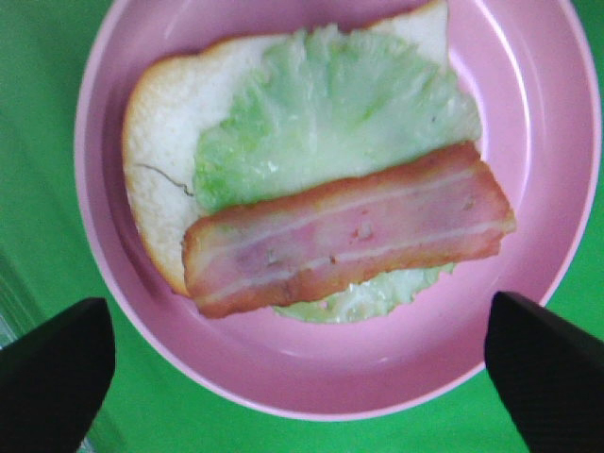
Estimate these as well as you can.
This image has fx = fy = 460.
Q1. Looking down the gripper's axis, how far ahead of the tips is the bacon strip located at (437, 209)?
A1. Around 7.9 centimetres forward.

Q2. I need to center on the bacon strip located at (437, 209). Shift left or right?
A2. Going by the photo, right.

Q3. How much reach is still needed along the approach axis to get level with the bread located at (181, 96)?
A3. Roughly 7.7 centimetres ahead of the tips.

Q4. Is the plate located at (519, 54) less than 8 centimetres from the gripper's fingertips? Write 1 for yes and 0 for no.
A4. 0

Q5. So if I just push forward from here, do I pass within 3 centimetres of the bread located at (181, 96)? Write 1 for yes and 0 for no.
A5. 0

